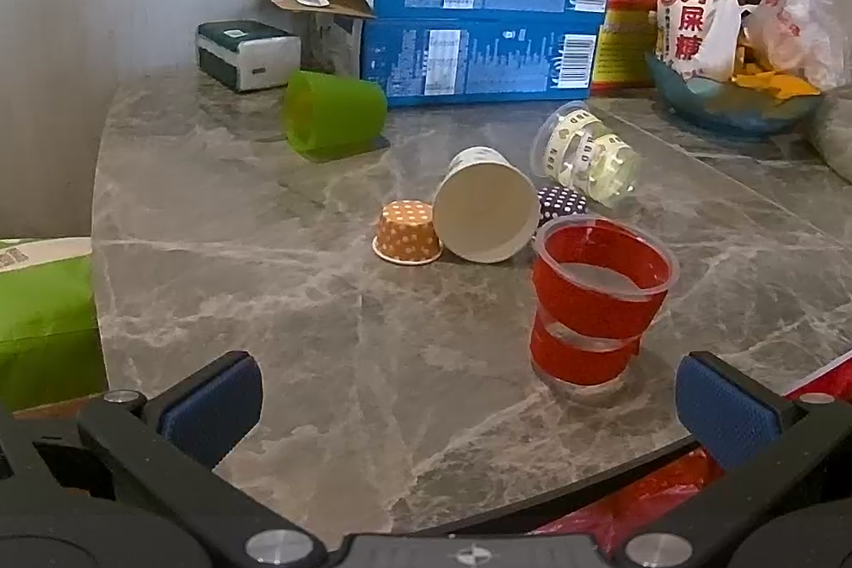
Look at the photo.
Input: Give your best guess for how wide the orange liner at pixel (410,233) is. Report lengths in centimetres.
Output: The real width of the orange liner at pixel (410,233) is roughly 4.2 cm.
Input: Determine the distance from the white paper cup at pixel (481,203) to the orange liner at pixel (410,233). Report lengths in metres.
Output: The estimated distance from the orange liner at pixel (410,233) to the white paper cup at pixel (481,203) is 0.052 m.
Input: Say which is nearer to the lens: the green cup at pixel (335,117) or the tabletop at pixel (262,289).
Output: For the green cup at pixel (335,117) versus the tabletop at pixel (262,289), closer to the camera is the tabletop.
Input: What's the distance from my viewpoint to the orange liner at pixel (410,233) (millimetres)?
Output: The orange liner at pixel (410,233) lies at roughly 429 mm from the camera.
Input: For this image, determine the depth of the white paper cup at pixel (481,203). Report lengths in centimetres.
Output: The z-distance from the camera to the white paper cup at pixel (481,203) is 43.0 cm.
